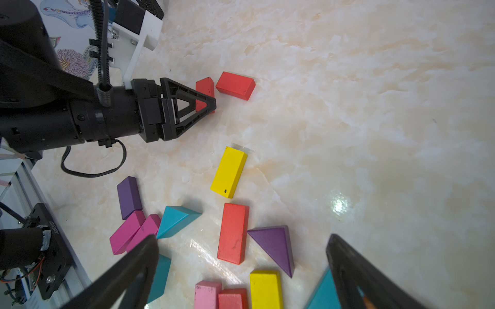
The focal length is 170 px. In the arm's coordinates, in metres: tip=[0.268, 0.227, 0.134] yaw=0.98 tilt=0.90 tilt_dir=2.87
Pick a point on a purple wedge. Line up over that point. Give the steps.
Purple wedge: at (273, 244)
Spot straight below the gripper: (275, 235)
Offset right in the image ≈ -0.003 m
Offset up in the image ≈ -0.007 m
Image right, in the arm's axes = (cos(yaw), sin(yaw)) = (cos(0.98), sin(0.98)) = (0.557, 0.830)
Image up, in the arm's axes = (-sin(yaw), cos(yaw)) = (-0.830, 0.557)
Move = offset right × image right + offset up × image up = -0.003 × (0.557, 0.830) + (-0.007) × (-0.830, 0.557) = (0.004, -0.006) m
New position = tip + move = (0.268, 0.227) + (0.004, -0.006) = (0.272, 0.221) m
Distance to move = √(0.004² + (-0.006)²) = 0.007 m
Already lined up (within 0.02 m)? 0.007 < 0.02, so yes
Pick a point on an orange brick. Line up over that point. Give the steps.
Orange brick: at (232, 232)
Spot straight below the gripper: (275, 235)
Offset right in the image ≈ -0.053 m
Offset up in the image ≈ 0.000 m
Image right, in the arm's axes = (cos(yaw), sin(yaw)) = (cos(0.98), sin(0.98)) = (0.557, 0.830)
Image up, in the arm's axes = (-sin(yaw), cos(yaw)) = (-0.830, 0.557)
Move = offset right × image right + offset up × image up = -0.053 × (0.557, 0.830) + 0.000 × (-0.830, 0.557) = (-0.030, -0.044) m
New position = tip + move = (0.268, 0.227) + (-0.030, -0.044) = (0.238, 0.183) m
Distance to move = √((-0.030)² + (-0.044)²) = 0.053 m
Already lined up (within 0.02 m)? 0.053 ≥ 0.02, so no
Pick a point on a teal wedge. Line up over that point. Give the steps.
Teal wedge: at (173, 219)
Spot straight below the gripper: (275, 235)
Offset right in the image ≈ -0.133 m
Offset up in the image ≈ 0.015 m
Image right, in the arm's axes = (cos(yaw), sin(yaw)) = (cos(0.98), sin(0.98)) = (0.557, 0.830)
Image up, in the arm's axes = (-sin(yaw), cos(yaw)) = (-0.830, 0.557)
Move = offset right × image right + offset up × image up = -0.133 × (0.557, 0.830) + 0.015 × (-0.830, 0.557) = (-0.087, -0.102) m
New position = tip + move = (0.268, 0.227) + (-0.087, -0.102) = (0.181, 0.125) m
Distance to move = √((-0.087)² + (-0.102)²) = 0.134 m
Already lined up (within 0.02 m)? 0.134 ≥ 0.02, so no
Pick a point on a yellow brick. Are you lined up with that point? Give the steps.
Yellow brick: at (229, 171)
Spot straight below the gripper: (275, 235)
Offset right in the image ≈ -0.060 m
Offset up in the image ≈ 0.071 m
Image right, in the arm's axes = (cos(yaw), sin(yaw)) = (cos(0.98), sin(0.98)) = (0.557, 0.830)
Image up, in the arm's axes = (-sin(yaw), cos(yaw)) = (-0.830, 0.557)
Move = offset right × image right + offset up × image up = -0.060 × (0.557, 0.830) + 0.071 × (-0.830, 0.557) = (-0.092, -0.010) m
New position = tip + move = (0.268, 0.227) + (-0.092, -0.010) = (0.176, 0.217) m
Distance to move = √((-0.092)² + (-0.010)²) = 0.093 m
Lined up (within 0.02 m)? 0.093 ≥ 0.02, so no
